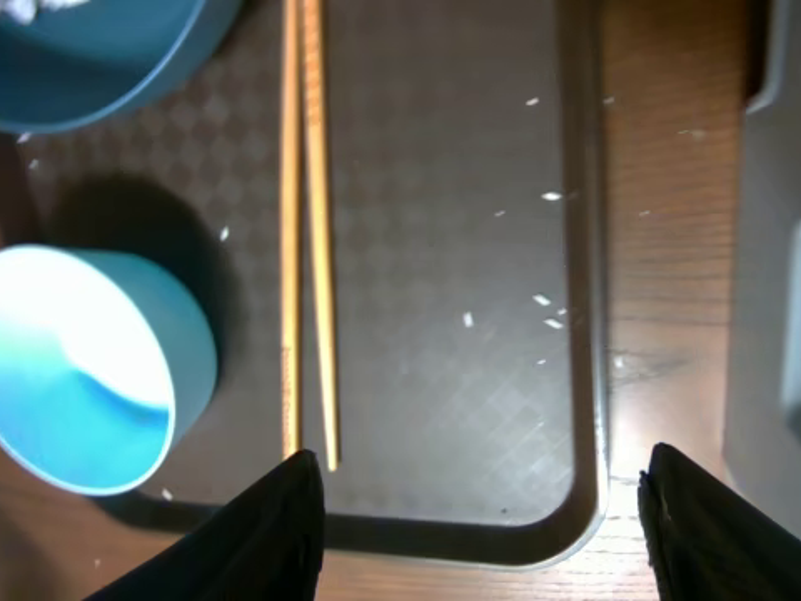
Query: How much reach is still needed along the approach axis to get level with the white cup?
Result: 18.1 cm
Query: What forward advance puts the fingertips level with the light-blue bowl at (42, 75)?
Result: 18.8 cm
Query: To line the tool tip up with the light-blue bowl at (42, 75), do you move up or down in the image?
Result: Up
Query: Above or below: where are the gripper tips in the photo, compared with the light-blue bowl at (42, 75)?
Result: Below
